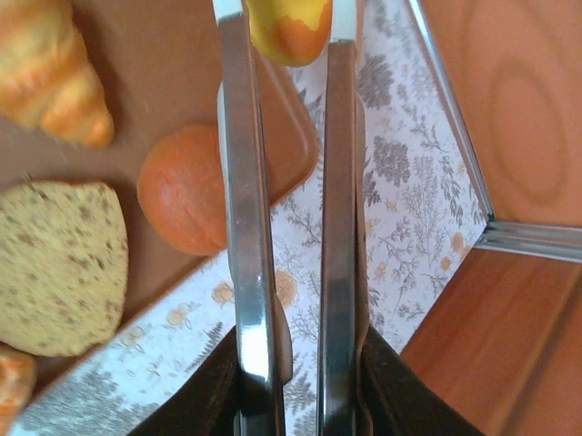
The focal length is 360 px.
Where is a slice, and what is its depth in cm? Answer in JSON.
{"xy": [64, 233], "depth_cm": 21.6}
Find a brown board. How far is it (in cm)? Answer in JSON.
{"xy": [155, 50], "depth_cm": 25.5}
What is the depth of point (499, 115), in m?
0.47
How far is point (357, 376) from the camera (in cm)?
7.6
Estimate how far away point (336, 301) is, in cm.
7.8
